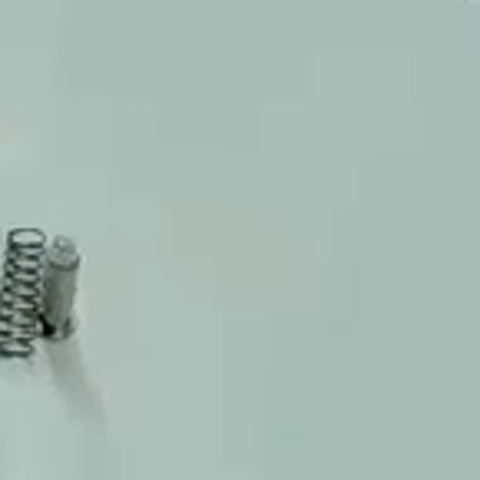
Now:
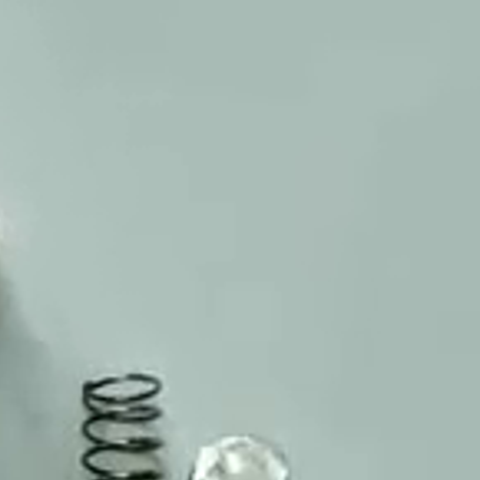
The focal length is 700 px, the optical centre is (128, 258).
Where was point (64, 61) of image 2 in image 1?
[27, 70]
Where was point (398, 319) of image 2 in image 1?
[182, 233]
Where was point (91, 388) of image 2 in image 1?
[15, 241]
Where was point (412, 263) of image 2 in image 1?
[197, 207]
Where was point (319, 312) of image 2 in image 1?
[139, 223]
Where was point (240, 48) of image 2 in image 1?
[130, 77]
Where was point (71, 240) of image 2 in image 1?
[16, 168]
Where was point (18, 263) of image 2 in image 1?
out of view
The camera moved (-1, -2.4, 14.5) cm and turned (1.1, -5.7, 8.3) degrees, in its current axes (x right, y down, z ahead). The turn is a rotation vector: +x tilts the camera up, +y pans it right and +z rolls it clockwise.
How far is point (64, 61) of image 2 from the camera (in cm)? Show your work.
Match in image 1: (27, 70)
Lens distortion: too large to triangulate
Estimated depth ≈ 19.5 cm
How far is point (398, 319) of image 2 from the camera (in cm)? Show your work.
Match in image 1: (182, 233)
Lens distortion: too large to triangulate
Estimated depth ≈ 15.1 cm
